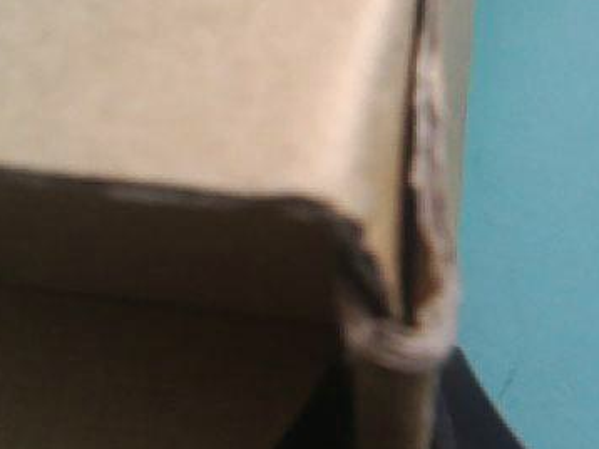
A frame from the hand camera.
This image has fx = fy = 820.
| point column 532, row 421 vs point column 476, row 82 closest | Point column 532, row 421. |
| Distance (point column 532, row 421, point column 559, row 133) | 4.2 in. |
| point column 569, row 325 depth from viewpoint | 10.3 in. |
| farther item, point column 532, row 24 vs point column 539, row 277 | Point column 532, row 24. |
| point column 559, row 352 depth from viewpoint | 10.1 in. |
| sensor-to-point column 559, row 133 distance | 11.6 in. |
